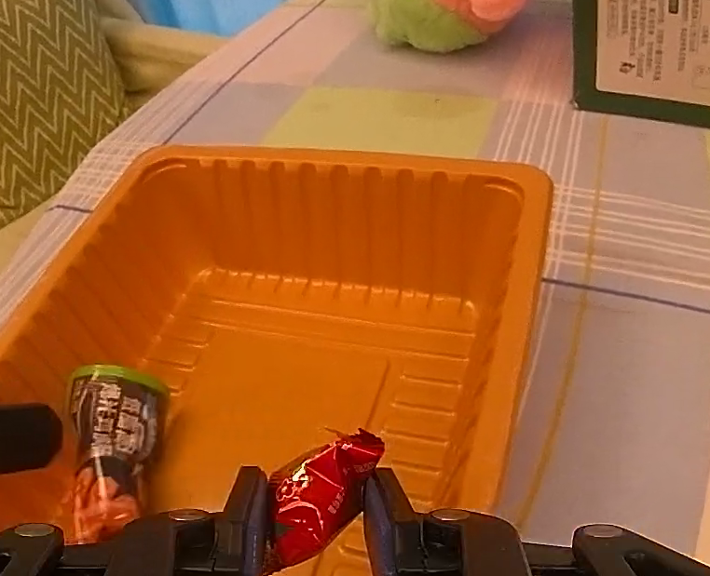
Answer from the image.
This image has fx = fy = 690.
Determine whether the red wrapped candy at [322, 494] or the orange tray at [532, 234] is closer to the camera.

Between the red wrapped candy at [322, 494] and the orange tray at [532, 234], the one more in the foreground is the red wrapped candy.

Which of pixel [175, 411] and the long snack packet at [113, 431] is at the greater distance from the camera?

Looking at pixel [175, 411] and the long snack packet at [113, 431], the one further back is pixel [175, 411].

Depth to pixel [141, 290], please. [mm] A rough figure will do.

Looking through the camera, pixel [141, 290] is about 342 mm away.

